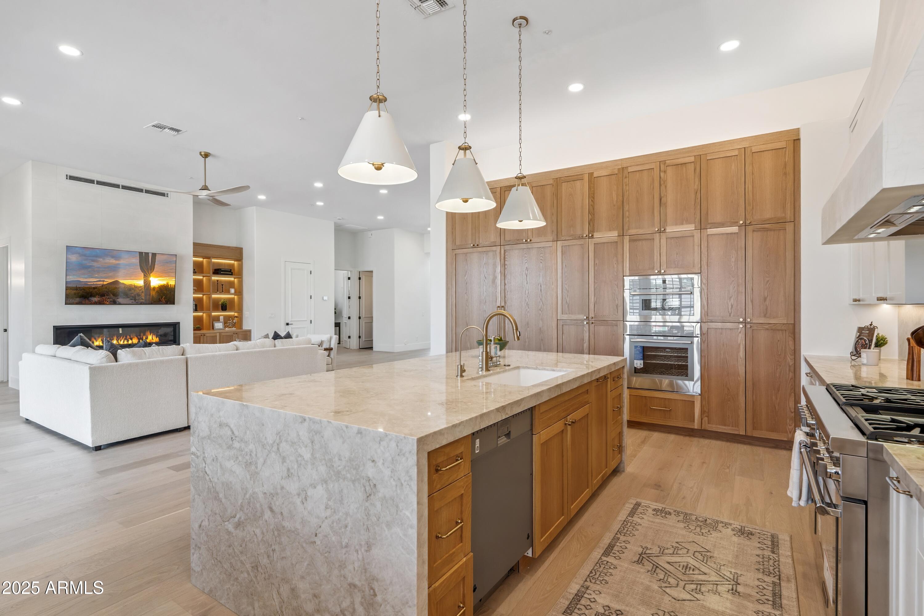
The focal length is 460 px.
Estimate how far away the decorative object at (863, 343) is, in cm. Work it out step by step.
Edge pixels: (871, 322), (852, 359)
Real size ≈ 34.8 cm
Size in pixels = √((871 − 852)² + (359 − 322)²) = 42 px
Distance = focal length × real size / size in pixels = 460 × 34.8 / 42 = 381.1 cm
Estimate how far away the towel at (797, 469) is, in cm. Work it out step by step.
Edge pixels: (797, 429), (800, 506)
Real size ≈ 41.2 cm
Size in pixels = √((800 − 797)² + (506 − 429)²) = 77 px
Distance = focal length × real size / size in pixels = 460 × 41.2 / 77 = 246.1 cm
